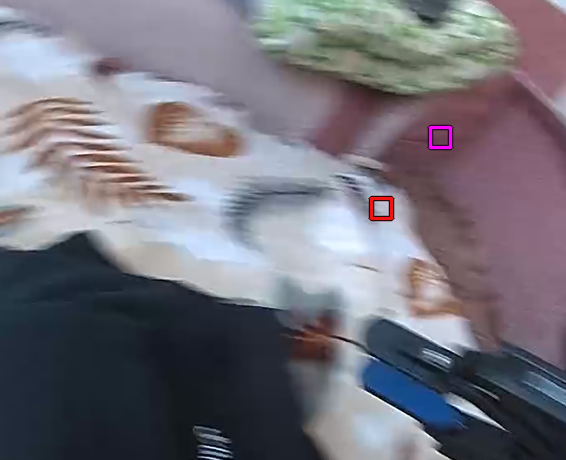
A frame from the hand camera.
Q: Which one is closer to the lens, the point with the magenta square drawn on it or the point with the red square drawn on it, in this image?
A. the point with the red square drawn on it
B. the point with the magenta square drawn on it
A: A.
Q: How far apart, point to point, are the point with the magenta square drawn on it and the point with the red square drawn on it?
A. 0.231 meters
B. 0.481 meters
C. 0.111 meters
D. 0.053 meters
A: A.
